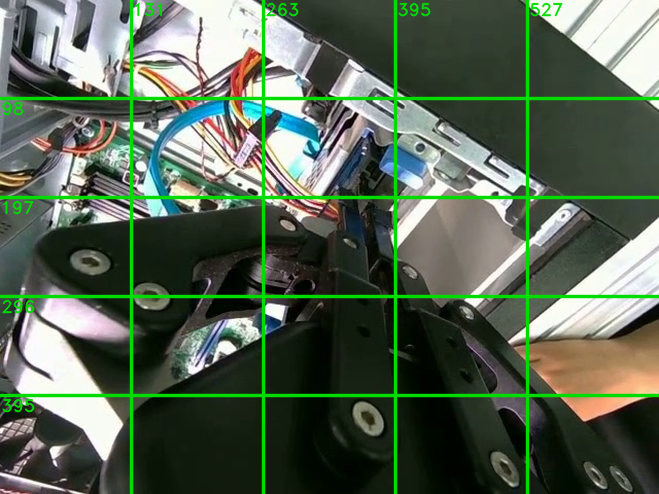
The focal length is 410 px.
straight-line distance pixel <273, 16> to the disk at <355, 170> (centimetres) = 6.4
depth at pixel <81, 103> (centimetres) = 21.5
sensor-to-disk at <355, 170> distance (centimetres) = 16.2
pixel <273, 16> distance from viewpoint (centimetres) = 11.6
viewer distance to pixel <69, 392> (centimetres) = 7.0
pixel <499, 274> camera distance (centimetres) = 16.9
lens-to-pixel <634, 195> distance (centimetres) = 13.9
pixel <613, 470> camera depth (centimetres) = 8.0
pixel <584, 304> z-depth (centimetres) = 39.7
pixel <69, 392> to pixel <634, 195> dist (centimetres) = 17.1
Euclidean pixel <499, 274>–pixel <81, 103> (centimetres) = 22.6
